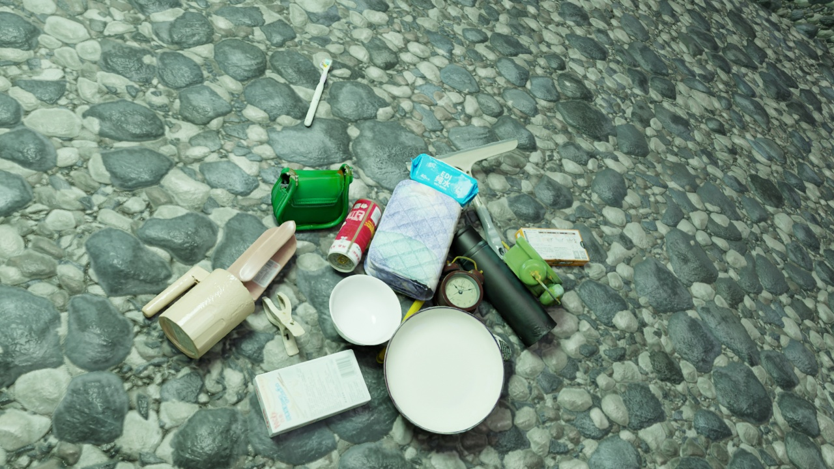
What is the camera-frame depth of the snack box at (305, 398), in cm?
87.7
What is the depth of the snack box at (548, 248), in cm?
123.4
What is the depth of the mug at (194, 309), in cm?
85.2
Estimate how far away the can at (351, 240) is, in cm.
102.2
